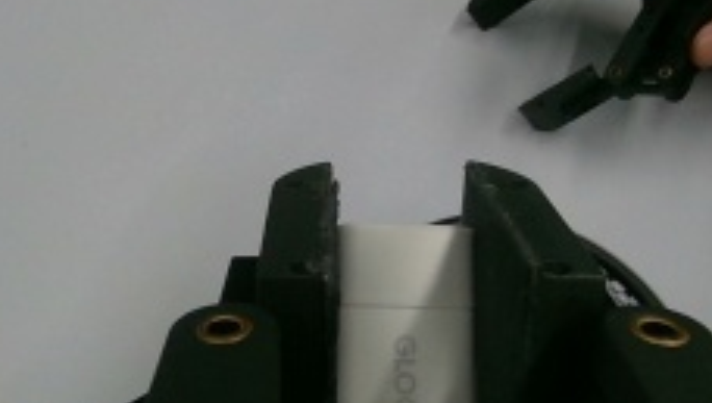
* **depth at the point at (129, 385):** 25.4 cm
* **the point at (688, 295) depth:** 30.2 cm
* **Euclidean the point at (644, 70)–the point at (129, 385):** 25.9 cm
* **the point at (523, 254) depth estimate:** 8.2 cm
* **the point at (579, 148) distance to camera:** 34.5 cm
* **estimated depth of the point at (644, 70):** 31.1 cm
